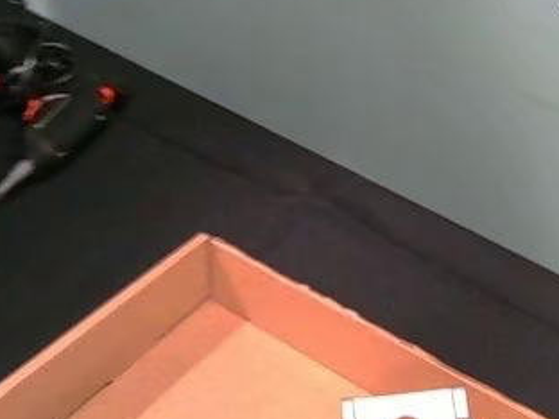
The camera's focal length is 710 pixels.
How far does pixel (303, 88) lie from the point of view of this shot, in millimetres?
Pixel (303, 88) sits about 814 millimetres away.
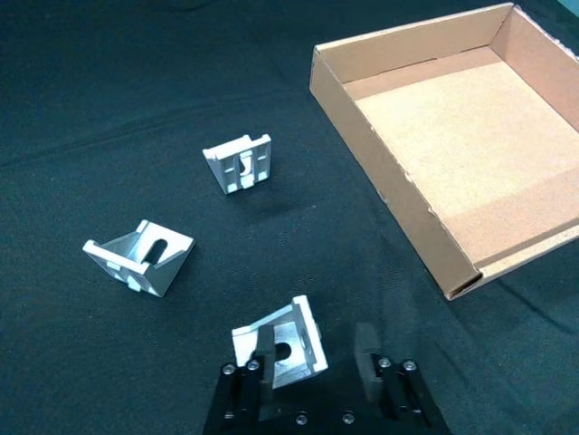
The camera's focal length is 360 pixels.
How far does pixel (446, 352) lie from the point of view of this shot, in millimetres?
Pixel (446, 352) sits about 204 millimetres away.
